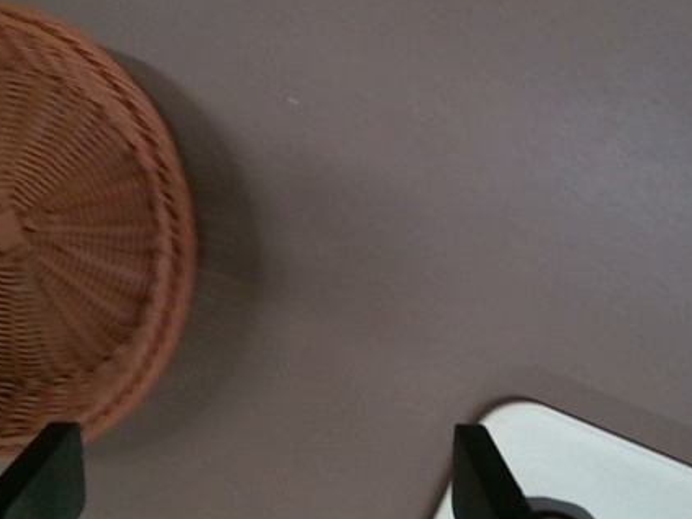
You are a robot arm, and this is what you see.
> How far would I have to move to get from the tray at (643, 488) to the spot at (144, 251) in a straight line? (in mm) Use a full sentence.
Measured point to point, the tray at (643, 488) and the spot at (144, 251) are 354 mm apart.
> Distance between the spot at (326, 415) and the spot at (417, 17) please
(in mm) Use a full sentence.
The direct distance between the spot at (326, 415) and the spot at (417, 17) works out to 266 mm.
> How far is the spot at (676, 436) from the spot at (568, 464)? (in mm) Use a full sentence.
In the real scene, the spot at (676, 436) and the spot at (568, 464) are separated by 68 mm, point to point.
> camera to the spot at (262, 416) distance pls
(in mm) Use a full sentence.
From where the picture was taken, the spot at (262, 416) is about 442 mm away.
